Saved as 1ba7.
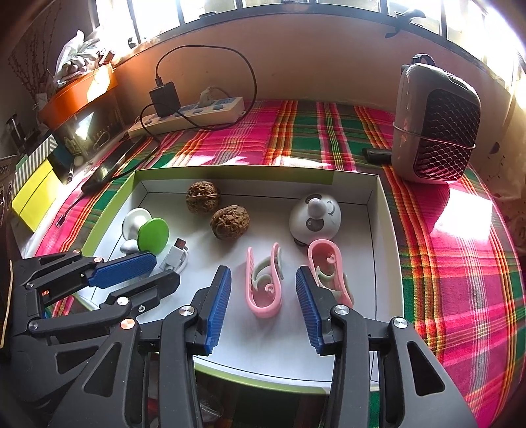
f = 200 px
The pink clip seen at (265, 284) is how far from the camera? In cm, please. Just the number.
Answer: 12.0
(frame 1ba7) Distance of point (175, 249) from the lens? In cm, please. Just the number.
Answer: 13.8
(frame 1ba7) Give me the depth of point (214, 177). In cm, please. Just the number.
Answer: 17.4
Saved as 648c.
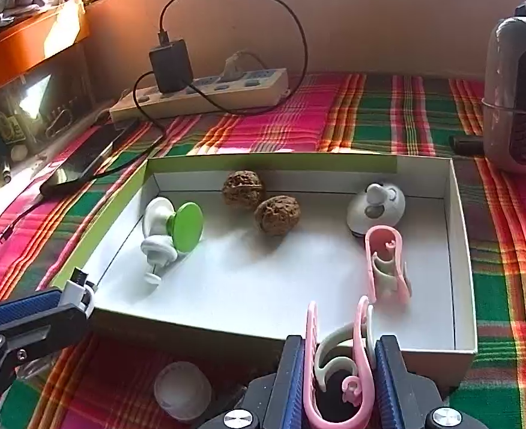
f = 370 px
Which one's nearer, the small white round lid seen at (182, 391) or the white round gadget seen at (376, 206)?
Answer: small white round lid
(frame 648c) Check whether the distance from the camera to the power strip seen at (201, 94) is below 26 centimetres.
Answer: no
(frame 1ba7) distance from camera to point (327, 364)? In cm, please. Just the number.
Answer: 9.4
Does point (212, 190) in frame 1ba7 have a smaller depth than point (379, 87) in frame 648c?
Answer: yes
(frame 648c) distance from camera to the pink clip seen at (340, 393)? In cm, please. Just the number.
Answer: 10.4
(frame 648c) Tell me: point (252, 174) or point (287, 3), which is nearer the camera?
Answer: point (252, 174)
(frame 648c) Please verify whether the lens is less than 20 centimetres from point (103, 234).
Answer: no
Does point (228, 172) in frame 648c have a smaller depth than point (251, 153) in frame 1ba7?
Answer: no
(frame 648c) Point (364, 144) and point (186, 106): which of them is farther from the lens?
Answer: point (186, 106)
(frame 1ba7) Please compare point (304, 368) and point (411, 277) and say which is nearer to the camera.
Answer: point (304, 368)
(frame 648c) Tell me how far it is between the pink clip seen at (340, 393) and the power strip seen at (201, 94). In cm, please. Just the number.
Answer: 41.0
